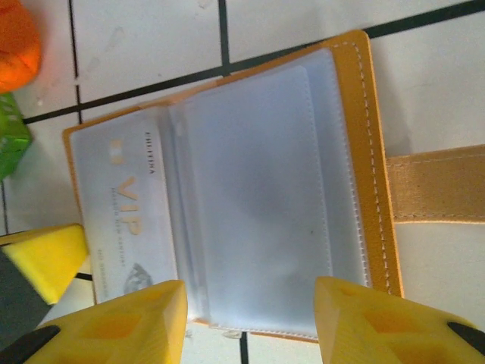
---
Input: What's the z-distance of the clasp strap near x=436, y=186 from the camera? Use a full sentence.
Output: The distance from the camera to the clasp strap near x=436, y=186 is 8.7 cm.
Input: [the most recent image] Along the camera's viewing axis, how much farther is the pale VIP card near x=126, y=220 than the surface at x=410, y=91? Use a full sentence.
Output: The distance from the camera to the pale VIP card near x=126, y=220 exceeds that to the surface at x=410, y=91 by 4.8 cm.
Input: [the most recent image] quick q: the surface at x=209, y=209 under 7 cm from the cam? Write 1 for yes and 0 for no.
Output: 0
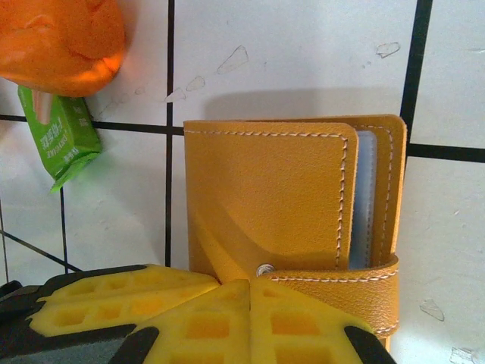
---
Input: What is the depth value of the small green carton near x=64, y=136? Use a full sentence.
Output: Along the camera's viewing axis, the small green carton near x=64, y=136 is 16.2 cm out.
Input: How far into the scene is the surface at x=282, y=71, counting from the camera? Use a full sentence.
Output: From the viewpoint of this photo, the surface at x=282, y=71 is 11.0 cm away.
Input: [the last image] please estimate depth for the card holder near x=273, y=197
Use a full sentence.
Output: The card holder near x=273, y=197 appears at a camera distance of 9.5 cm.
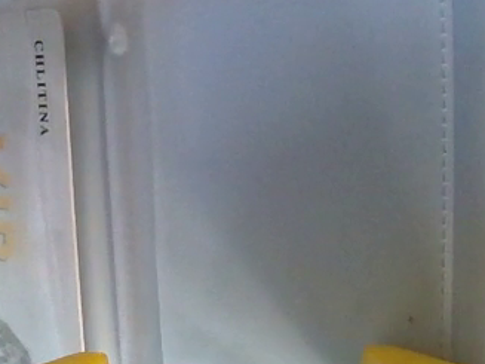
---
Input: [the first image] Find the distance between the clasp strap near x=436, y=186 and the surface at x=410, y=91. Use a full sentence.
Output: The real-world distance between the clasp strap near x=436, y=186 and the surface at x=410, y=91 is approximately 3.0 cm.
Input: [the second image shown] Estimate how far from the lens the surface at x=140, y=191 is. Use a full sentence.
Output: From where the picture was taken, the surface at x=140, y=191 is about 16.0 cm away.
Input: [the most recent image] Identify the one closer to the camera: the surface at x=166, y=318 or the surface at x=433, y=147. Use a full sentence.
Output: In the depth comparison of the surface at x=166, y=318 and the surface at x=433, y=147, the closer one is the surface at x=433, y=147.
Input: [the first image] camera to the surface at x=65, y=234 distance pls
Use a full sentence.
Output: From the lens, the surface at x=65, y=234 is about 15.5 cm away.
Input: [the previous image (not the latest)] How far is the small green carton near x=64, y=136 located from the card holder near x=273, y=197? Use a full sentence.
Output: The card holder near x=273, y=197 lies at a distance from the small green carton near x=64, y=136 of about 13.0 cm.
